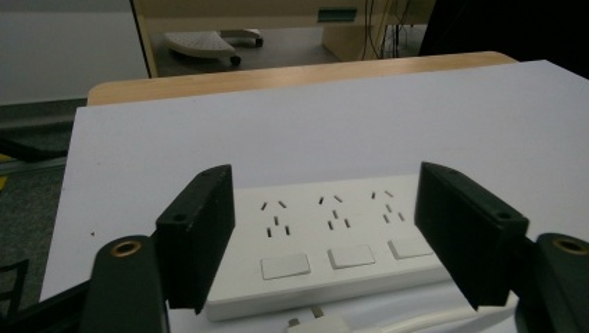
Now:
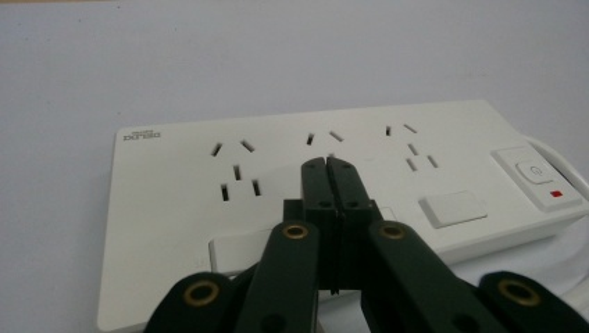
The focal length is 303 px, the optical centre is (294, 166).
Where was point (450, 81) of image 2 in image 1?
[431, 154]
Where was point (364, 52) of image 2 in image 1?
[366, 131]
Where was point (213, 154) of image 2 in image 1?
[261, 209]
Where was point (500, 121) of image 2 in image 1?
hidden
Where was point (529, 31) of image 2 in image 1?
[506, 109]
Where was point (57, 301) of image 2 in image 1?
hidden
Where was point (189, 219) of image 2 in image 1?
[249, 247]
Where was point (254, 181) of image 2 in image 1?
[286, 226]
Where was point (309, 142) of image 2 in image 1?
[320, 202]
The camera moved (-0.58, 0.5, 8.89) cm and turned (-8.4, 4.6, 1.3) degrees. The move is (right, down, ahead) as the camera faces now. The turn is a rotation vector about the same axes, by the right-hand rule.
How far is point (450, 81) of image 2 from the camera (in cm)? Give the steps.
Match in image 1: (431, 154)
Lens distortion: small
Corrected for the turn = (431, 154) rotated by (8.4, -4.6, -1.3) degrees = (404, 107)
Parallax in x = 404 − 450 = -46 px
Pixels from centre = 404 − 294 = 110 px
Depth = (focal length × move right − pixels from centre × move ahead) / parallax = (303 × (-0.58) − 110 × 8.89) / (-46) = (-175.74 − 977.9) / (-46) = -1153.64 / (-46) = 25.1 cm
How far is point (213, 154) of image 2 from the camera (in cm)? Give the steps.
Match in image 1: (261, 209)
Lens distortion: small
Corrected for the turn = (261, 209) rotated by (8.4, -4.6, -1.3) degrees = (237, 166)
Parallax in x = 237 − 213 = 24 px
Pixels from centre = 237 − 294 = -57 px
Depth = (focal length × move right − pixels from centre × move ahead) / parallax = (303 × (-0.58) − (-57) × 8.89) / 24 = (-175.74 − (-506.73)) / 24 = 330.99 / 24 = 13.8 cm
